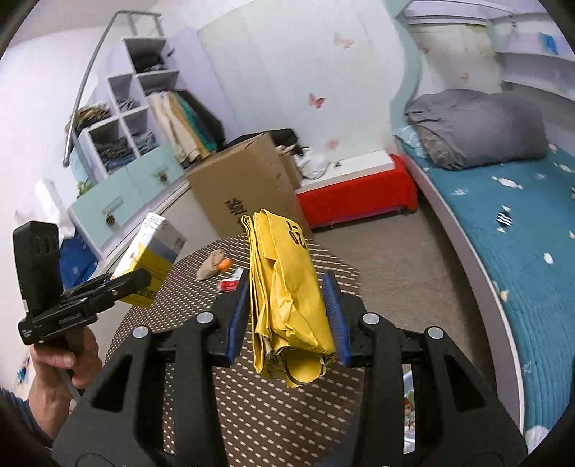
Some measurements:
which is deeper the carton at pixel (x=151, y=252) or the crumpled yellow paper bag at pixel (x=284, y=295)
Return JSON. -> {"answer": "carton"}
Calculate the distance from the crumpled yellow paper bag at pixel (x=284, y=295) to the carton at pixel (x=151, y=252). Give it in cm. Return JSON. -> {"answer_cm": 15.1}
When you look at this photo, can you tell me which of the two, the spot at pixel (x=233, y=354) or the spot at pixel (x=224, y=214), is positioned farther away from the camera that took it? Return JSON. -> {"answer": "spot at pixel (x=224, y=214)"}
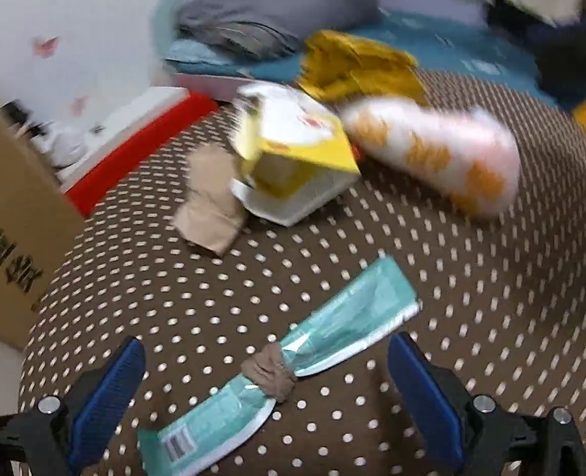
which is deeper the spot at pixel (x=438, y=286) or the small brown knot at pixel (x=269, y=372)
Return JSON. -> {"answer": "spot at pixel (x=438, y=286)"}
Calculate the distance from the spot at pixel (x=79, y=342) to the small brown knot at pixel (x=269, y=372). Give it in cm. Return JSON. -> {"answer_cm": 12.8}
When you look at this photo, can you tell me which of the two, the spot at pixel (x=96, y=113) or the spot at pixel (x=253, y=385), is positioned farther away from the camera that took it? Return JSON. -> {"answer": "spot at pixel (x=96, y=113)"}
